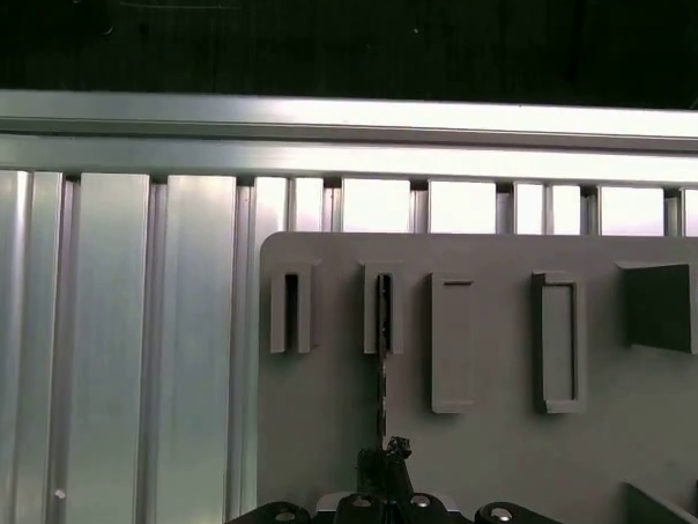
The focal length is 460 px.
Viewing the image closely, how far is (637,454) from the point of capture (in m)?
0.198

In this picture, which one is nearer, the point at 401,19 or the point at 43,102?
the point at 43,102

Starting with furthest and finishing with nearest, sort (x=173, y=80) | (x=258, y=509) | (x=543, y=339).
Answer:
1. (x=173, y=80)
2. (x=543, y=339)
3. (x=258, y=509)

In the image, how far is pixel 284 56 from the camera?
1.037 metres

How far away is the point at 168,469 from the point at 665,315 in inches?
8.56

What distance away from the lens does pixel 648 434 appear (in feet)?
0.652

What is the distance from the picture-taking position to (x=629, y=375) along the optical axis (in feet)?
0.658

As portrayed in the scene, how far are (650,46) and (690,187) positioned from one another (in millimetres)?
1118

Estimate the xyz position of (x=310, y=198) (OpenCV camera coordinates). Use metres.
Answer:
(-0.018, -0.029, 0.210)

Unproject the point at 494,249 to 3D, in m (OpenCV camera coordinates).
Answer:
(0.064, -0.006, 0.202)

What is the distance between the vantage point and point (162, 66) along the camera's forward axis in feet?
3.371

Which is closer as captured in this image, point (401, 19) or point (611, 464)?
point (611, 464)

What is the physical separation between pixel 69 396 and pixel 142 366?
0.035 m

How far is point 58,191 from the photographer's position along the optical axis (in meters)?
0.206

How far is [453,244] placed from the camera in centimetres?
20.2

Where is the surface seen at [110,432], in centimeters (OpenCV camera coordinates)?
(-10.6, 7.6, 20.1)

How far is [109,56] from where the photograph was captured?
1.026 metres

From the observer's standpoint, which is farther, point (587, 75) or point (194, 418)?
point (587, 75)

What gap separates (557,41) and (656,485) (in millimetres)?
1116

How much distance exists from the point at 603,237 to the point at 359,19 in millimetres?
1011

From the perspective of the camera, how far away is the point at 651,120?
0.702 ft

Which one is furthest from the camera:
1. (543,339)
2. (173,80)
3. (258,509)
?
(173,80)

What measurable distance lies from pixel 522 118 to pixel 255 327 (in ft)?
0.510
